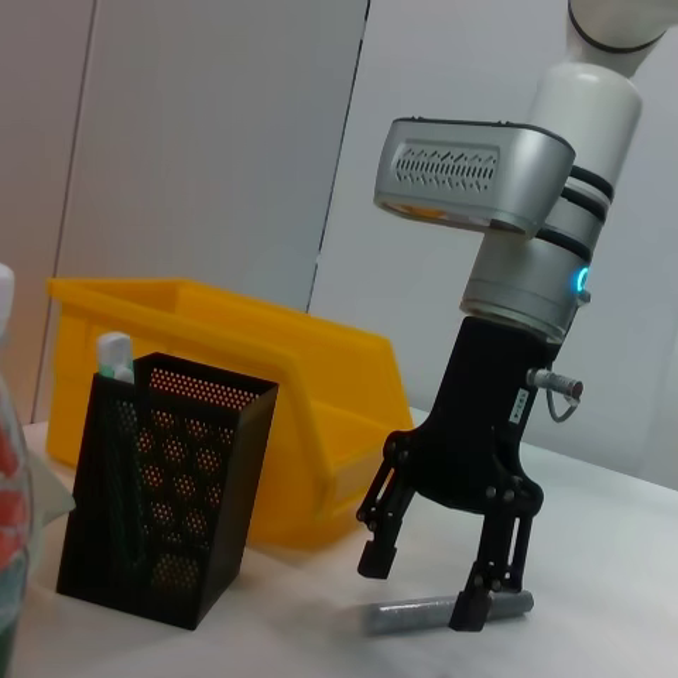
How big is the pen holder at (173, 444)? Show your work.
Real span ≈ 13.2 cm
Edge pixels: (136, 613), (190, 361)
Apparent span = sqrt((190 - 136)^2 + (613 - 361)^2) = 258 px
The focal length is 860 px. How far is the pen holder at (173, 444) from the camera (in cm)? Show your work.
Distance from the camera = focal length * real span / apparent span = 860 * 13.2 / 258 = 44.0 cm
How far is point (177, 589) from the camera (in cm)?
41.2
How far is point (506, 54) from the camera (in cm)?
92.7
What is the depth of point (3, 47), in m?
0.540
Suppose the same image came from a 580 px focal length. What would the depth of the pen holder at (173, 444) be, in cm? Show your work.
Distance from the camera = focal length * real span / apparent span = 580 * 13.2 / 258 = 29.7 cm
